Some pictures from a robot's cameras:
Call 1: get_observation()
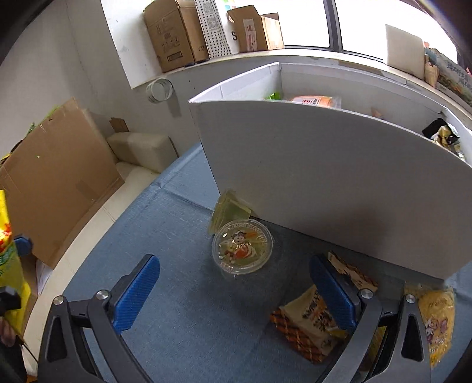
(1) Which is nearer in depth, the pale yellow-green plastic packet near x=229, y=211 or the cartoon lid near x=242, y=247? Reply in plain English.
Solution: Of the pale yellow-green plastic packet near x=229, y=211 and the cartoon lid near x=242, y=247, nearest the camera position is the cartoon lid.
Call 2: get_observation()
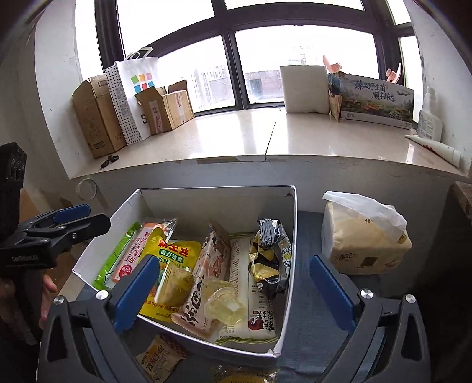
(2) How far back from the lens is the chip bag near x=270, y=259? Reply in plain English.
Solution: Seen from the camera, the chip bag near x=270, y=259 lies at a depth of 20 cm.
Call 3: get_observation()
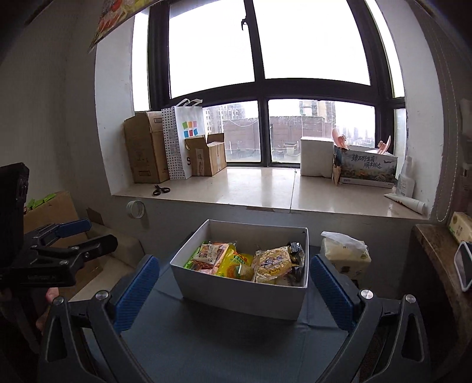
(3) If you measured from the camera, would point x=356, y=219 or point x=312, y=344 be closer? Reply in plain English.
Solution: Of point x=356, y=219 and point x=312, y=344, the lower depth value goes to point x=312, y=344.
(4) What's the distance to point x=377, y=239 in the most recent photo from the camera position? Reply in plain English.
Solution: Seen from the camera, point x=377, y=239 in the most recent photo lies at a depth of 45 cm.
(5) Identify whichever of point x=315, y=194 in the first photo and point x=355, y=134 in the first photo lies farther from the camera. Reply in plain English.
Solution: Between point x=315, y=194 in the first photo and point x=355, y=134 in the first photo, the greater distance from the camera belongs to point x=315, y=194 in the first photo.
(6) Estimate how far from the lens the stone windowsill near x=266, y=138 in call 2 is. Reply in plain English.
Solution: The stone windowsill near x=266, y=138 in call 2 has a depth from the camera of 38 cm.
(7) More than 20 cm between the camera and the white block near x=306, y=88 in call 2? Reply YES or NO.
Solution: YES
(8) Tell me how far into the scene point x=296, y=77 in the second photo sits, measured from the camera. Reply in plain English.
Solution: The depth of point x=296, y=77 in the second photo is 47 cm.
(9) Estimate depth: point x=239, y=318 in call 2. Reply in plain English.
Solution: The z-distance from the camera to point x=239, y=318 in call 2 is 18 cm.
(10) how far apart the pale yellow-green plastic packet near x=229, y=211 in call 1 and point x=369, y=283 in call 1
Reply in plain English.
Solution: The distance of the pale yellow-green plastic packet near x=229, y=211 in call 1 from point x=369, y=283 in call 1 is about 14 cm.
